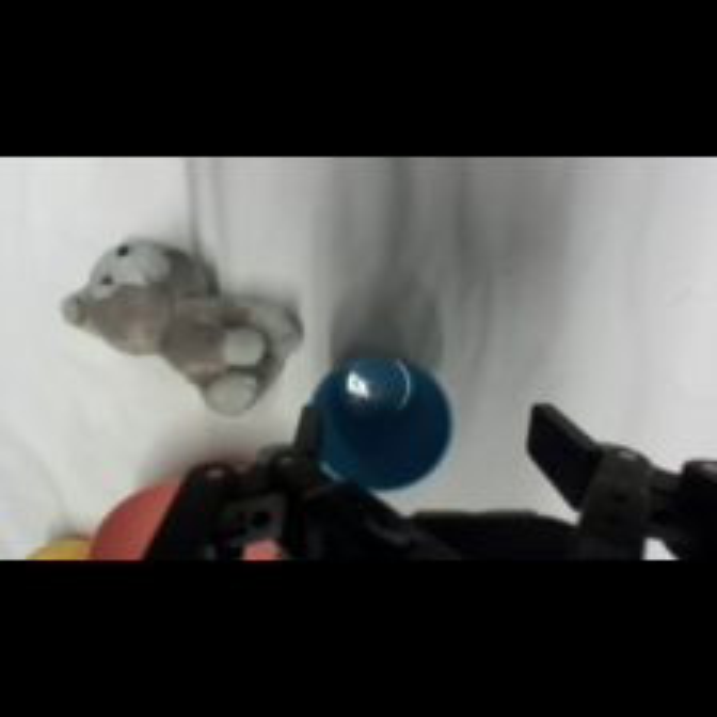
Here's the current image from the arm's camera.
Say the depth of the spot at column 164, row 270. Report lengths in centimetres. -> 23.0 cm
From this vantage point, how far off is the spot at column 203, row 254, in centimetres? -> 27.3 cm
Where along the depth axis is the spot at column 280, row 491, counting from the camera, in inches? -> 4.0 in
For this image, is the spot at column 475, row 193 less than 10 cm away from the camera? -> no
